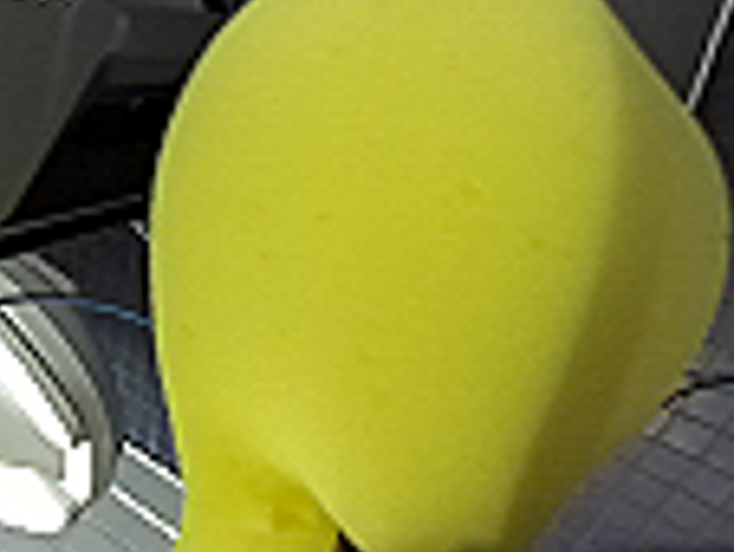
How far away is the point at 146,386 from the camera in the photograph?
1.126 metres

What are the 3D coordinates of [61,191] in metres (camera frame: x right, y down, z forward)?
(-0.107, -0.030, 0.188)

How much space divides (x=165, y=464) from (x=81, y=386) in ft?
2.095

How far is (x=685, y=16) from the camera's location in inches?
14.88

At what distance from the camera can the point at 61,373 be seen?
616 millimetres

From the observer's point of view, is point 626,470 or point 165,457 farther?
point 165,457

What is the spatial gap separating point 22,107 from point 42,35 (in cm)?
3.2

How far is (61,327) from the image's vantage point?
2.029 ft

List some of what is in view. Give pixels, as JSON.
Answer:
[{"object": "sponge", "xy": [431, 276]}]

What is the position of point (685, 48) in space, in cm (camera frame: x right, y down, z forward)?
(19.7, -14.2, 38.4)

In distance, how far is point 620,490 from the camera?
2.641 feet

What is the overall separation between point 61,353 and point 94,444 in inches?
4.72

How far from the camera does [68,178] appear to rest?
19.1cm

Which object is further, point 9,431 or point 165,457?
point 165,457

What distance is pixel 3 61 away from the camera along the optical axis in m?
0.168

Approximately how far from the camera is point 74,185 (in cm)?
19.3

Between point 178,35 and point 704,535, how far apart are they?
860 mm

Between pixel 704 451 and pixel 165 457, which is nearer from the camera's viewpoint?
pixel 704 451
